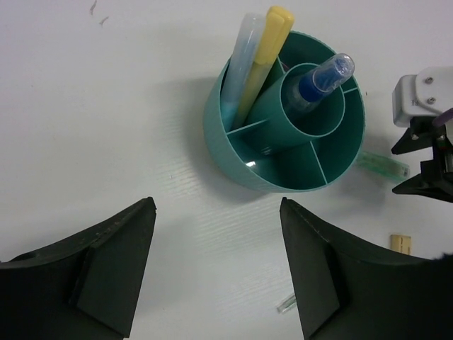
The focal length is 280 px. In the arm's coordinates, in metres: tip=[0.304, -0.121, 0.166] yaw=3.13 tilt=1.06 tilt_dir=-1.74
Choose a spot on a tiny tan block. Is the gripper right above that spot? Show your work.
Tiny tan block: at (400, 242)
Spot straight below the gripper: (180, 211)
Error right in the image ≈ 0.295 m
Error up in the image ≈ -0.042 m
Image right, in the arm's axes = (cos(yaw), sin(yaw)) = (cos(3.13), sin(3.13)) = (-1.000, 0.012)
Image up, in the arm's axes = (-sin(yaw), cos(yaw)) = (-0.012, -1.000)
Move = error right × image right + error up × image up = 0.295 × (-1.000, 0.012) + (-0.042) × (-0.012, -1.000) = (-0.294, 0.046) m
Target = tip + move = (0.304, -0.121) + (-0.294, 0.046) = (0.010, -0.075) m
Distance to move = √((-0.294)² + 0.046²) = 0.298 m
Lined up (within 0.02 m)? 0.298 ≥ 0.02, so no
